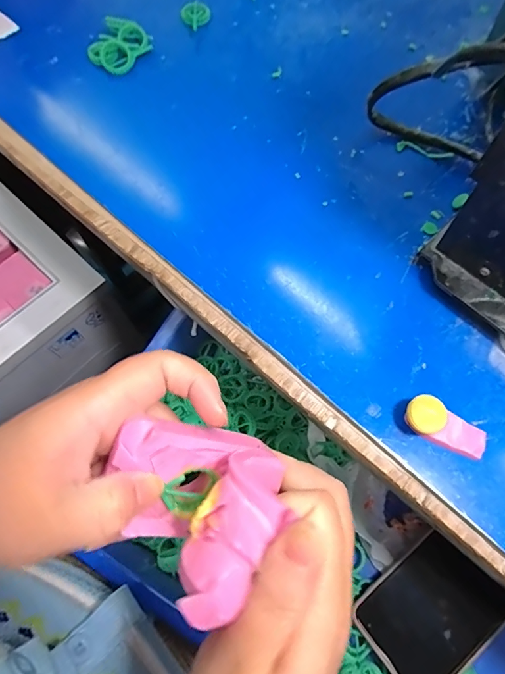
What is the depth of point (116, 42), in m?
0.32
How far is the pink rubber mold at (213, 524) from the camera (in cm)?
16.6
